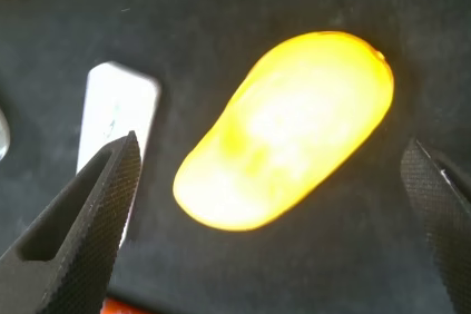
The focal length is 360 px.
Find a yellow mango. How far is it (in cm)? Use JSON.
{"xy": [280, 129], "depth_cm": 14.8}
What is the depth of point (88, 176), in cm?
10.2
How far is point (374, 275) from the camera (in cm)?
23.0
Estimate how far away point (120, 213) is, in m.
0.11
